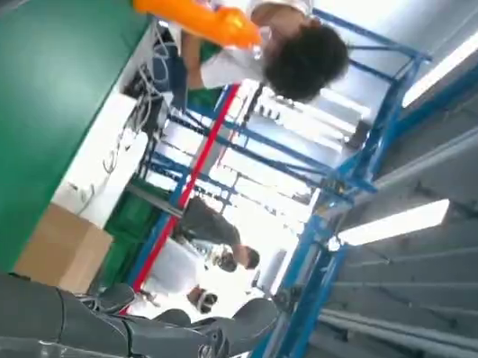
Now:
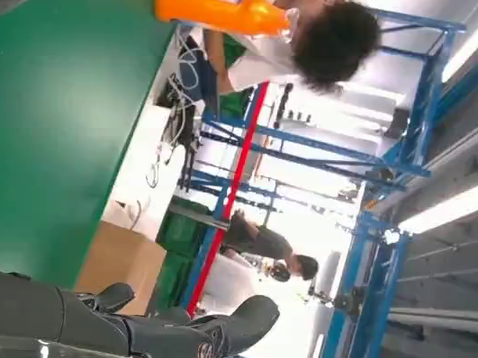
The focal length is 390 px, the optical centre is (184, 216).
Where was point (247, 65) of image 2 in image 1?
[220, 65]
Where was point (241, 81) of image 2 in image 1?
[212, 80]
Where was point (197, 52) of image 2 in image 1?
[171, 47]
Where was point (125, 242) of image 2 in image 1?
[70, 227]
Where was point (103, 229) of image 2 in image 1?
[50, 212]
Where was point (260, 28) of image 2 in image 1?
[233, 39]
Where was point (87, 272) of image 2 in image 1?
[30, 251]
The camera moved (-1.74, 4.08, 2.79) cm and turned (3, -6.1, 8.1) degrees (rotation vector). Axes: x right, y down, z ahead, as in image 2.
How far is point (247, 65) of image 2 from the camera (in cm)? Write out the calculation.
In image 1: (220, 65)
Lens distortion: small
Corrected for the turn = (220, 65) rotated by (-3, 6.1, -8.1) degrees = (241, 80)
Disparity in y = 80 − 65 = 15 px
Pixels from centre = 80 − 216 = -136 px
Depth = (focal length × move down − pixels from centre × move ahead) / disparity = (390 × 4.08 − (-136) × 2.79) / 15 = (1591.2 − (-379.44)) / 15 = 1970.64 / 15 = 131.4 cm
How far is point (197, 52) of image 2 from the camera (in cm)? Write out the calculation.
In image 1: (171, 47)
Lens distortion: small
Corrected for the turn = (171, 47) rotated by (-3, 6.1, -8.1) degrees = (190, 71)
Disparity in y = 71 − 52 = 19 px
Pixels from centre = 71 − 216 = -145 px
Depth = (focal length × move down − pixels from centre × move ahead) / disparity = (390 × 4.08 − (-145) × 2.79) / 19 = (1591.2 − (-404.55)) / 19 = 1995.75 / 19 = 105.0 cm
